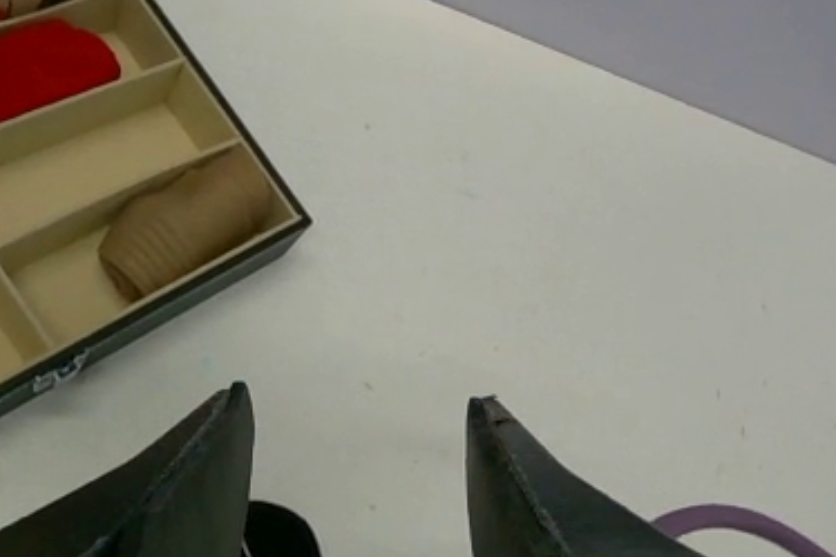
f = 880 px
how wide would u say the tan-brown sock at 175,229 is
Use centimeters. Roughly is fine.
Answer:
5 cm
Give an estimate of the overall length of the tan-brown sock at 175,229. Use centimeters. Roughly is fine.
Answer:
10 cm
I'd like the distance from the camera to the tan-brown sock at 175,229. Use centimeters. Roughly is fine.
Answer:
47 cm
